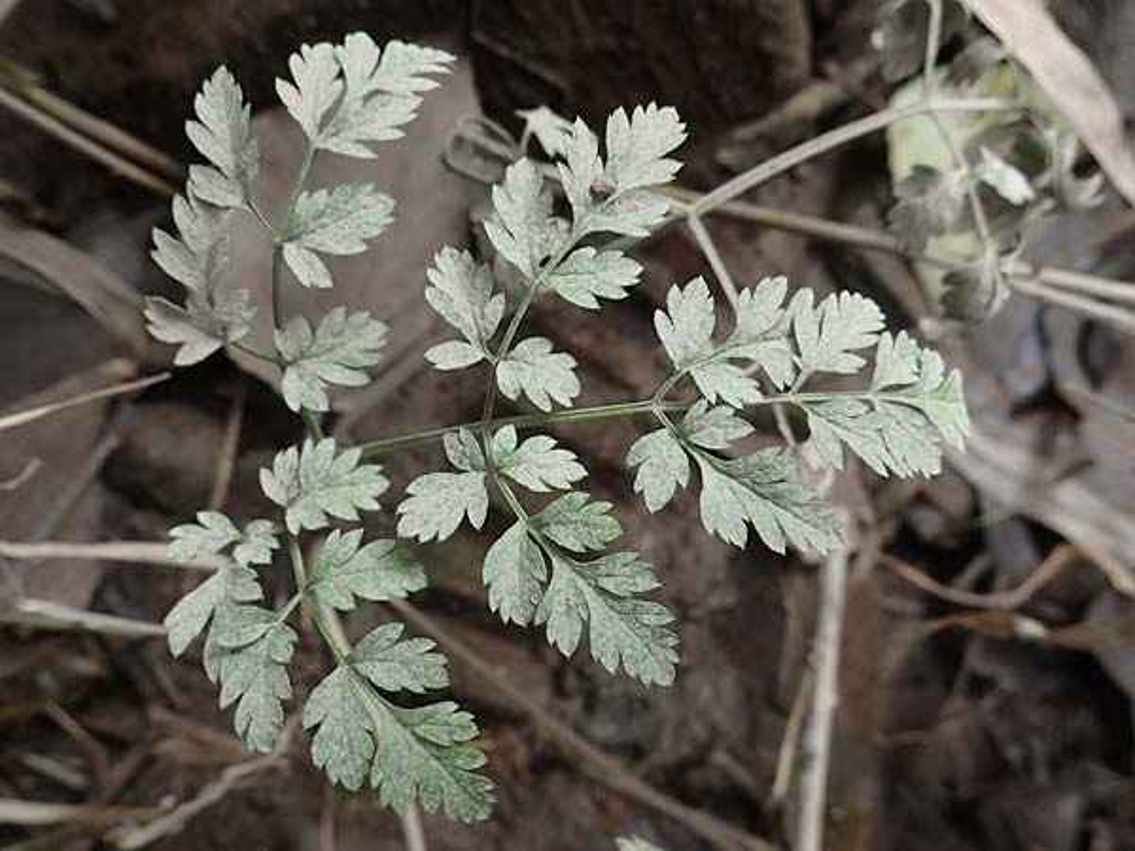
depth at the point at (436,494) - 7.3 in
foreground pick, the point at (343,416) vs the thin green stem @ (515,422) - the thin green stem @ (515,422)
camera-to-point at (634,17) distance - 10.2 in
the point at (383,388) range from camera - 10.8 in
measured distance the point at (634,17) to the thin green stem @ (515,422) - 3.7 in
Euclidean the point at (436,494)–the point at (343,416) - 3.6 in
